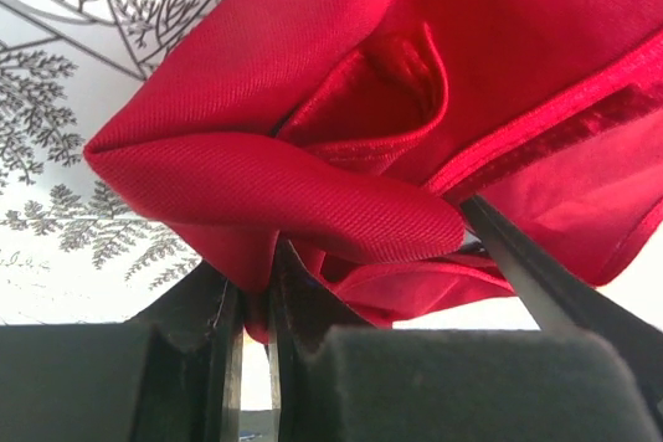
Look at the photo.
Prompt: what is distance of the red cloth @ 452,39 to the camera
[1] 6 centimeters
[2] 4 centimeters
[3] 16 centimeters
[4] 10 centimeters
Response: [4] 10 centimeters

Prompt: Is the red cloth @ 452,39 left or right of the gripper, and by how much?
[1] right: 4 centimeters
[2] left: 4 centimeters
Response: [1] right: 4 centimeters

